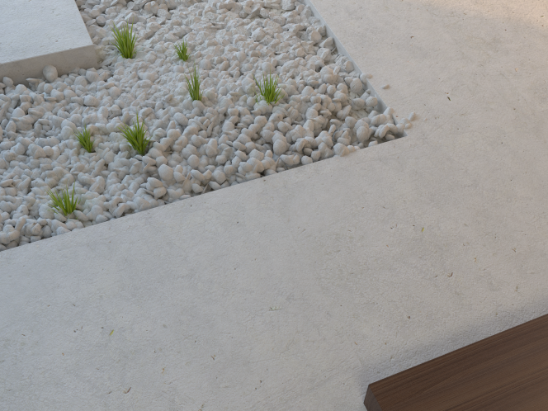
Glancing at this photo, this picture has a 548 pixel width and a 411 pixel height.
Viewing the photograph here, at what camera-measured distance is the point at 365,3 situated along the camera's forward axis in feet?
9.24

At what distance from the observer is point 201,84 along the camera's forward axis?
2.52m

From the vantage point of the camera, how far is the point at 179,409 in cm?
173

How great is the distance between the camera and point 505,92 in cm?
251

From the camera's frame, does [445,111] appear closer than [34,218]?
No

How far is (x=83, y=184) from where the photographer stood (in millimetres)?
2255

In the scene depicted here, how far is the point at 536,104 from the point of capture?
2471 millimetres

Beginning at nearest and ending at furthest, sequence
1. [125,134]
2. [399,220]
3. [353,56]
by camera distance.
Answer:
1. [399,220]
2. [125,134]
3. [353,56]

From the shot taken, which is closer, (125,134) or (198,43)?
(125,134)

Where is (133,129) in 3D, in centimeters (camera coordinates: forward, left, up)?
(234, 44, 24)

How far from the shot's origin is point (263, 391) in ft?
5.78

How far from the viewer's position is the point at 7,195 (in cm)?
218

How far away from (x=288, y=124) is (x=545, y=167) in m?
0.83

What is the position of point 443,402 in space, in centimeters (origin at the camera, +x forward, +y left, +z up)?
(164, -39, -45)

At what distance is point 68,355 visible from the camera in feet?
5.97

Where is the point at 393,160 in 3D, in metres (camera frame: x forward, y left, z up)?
(2.28, -0.37, 0.14)

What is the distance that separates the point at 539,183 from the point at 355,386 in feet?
3.06

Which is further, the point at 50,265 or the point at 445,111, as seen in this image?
the point at 445,111

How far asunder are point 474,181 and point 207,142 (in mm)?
841

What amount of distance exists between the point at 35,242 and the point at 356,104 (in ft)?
3.69

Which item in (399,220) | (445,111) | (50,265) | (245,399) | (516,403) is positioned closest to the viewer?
(516,403)

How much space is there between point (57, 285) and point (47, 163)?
18.2 inches

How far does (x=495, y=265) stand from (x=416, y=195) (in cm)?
33
